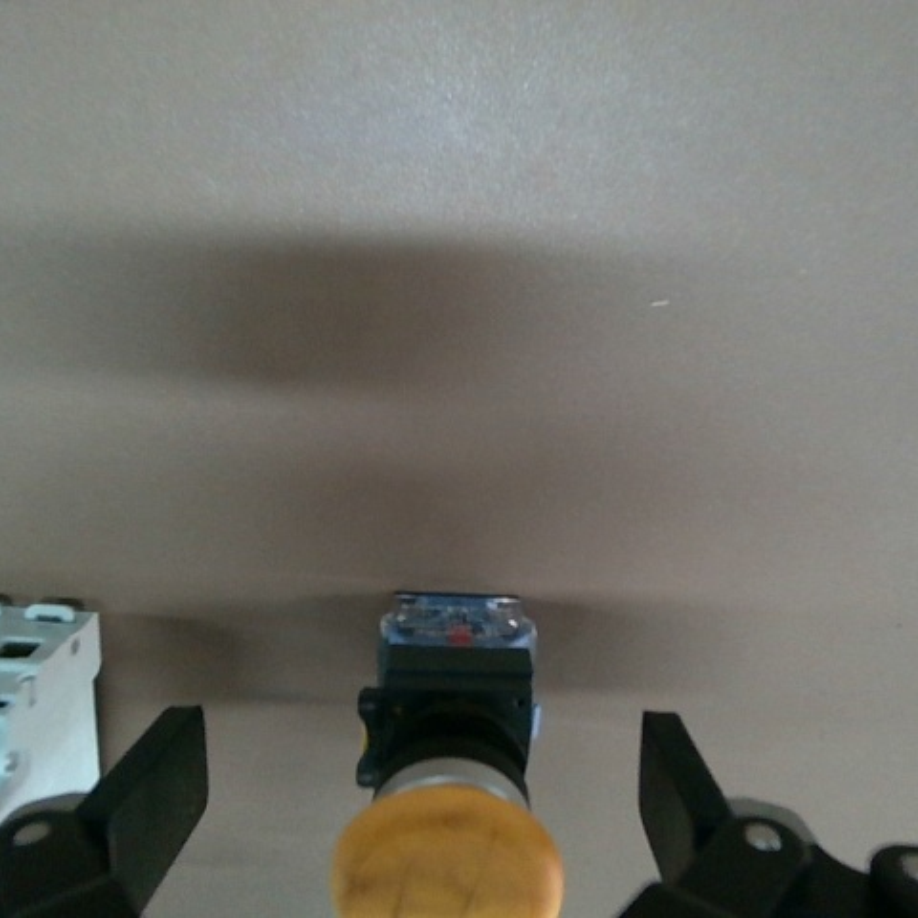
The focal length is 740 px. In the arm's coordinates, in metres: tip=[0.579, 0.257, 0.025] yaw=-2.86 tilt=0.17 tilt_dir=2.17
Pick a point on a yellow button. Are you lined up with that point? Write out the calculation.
Yellow button: at (448, 844)
Spot straight below the gripper: (430, 658)
Offset right in the image ≈ 0.003 m
Offset up in the image ≈ 0.013 m, after correcting for the viewing angle (in raw pixels, the point is below the landing spot)
Image right, in the arm's axes = (cos(yaw), sin(yaw)) = (cos(-2.86), sin(-2.86)) = (-0.961, -0.278)
Image up, in the arm's axes = (-sin(yaw), cos(yaw)) = (0.278, -0.961)
Move = offset right × image right + offset up × image up = 0.003 × (-0.961, -0.278) + 0.013 × (0.278, -0.961) = (0.001, -0.013) m
Goal = tip + move = (0.579, 0.257) + (0.001, -0.013) = (0.580, 0.244) m
Distance to move = √(0.001² + (-0.013)²) = 0.013 m
Lined up (within 0.02 m)? 0.013 < 0.02, so yes
